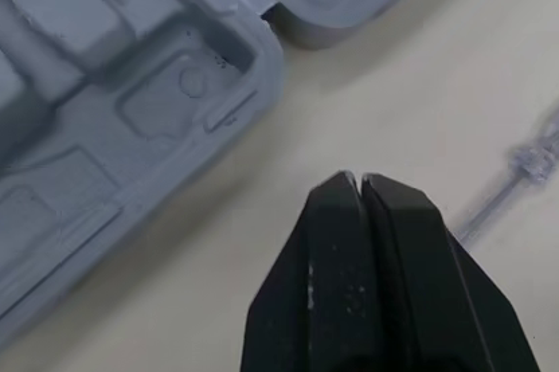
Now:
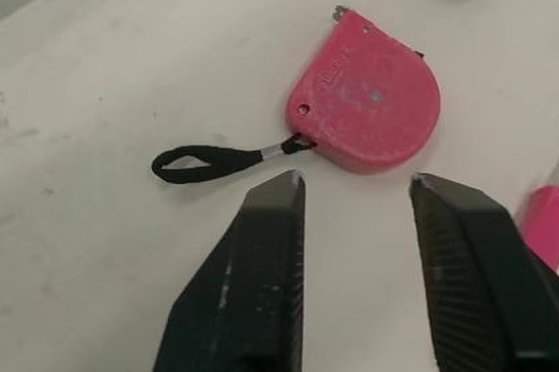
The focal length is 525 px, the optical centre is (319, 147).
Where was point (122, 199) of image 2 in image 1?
out of view
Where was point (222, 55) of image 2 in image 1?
out of view
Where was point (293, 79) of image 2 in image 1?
out of view
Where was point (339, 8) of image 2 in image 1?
out of view
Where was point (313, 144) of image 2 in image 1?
out of view
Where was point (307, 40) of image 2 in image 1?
out of view
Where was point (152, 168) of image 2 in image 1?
out of view
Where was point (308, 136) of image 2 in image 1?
out of view
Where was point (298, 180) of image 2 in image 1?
on the gripper
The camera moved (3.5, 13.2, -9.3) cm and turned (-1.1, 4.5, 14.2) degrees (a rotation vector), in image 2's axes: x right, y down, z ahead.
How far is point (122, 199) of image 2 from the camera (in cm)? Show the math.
Match in image 1: out of view, so can't triangulate
Depth ≈ 19.6 cm
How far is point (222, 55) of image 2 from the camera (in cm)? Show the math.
Match in image 1: out of view, so can't triangulate
Depth ≈ 22.0 cm
